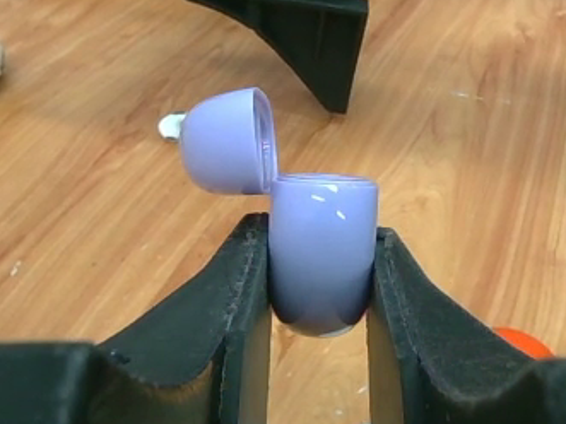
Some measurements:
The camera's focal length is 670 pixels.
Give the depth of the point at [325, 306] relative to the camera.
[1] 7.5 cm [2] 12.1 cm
[2] 12.1 cm
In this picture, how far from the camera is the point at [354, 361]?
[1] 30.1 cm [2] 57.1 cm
[1] 30.1 cm
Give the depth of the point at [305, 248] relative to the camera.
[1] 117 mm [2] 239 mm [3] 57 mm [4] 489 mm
[1] 117 mm
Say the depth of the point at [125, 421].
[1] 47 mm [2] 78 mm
[1] 47 mm
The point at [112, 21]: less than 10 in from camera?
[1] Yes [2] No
[2] No
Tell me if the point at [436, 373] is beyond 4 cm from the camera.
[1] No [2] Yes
[2] Yes
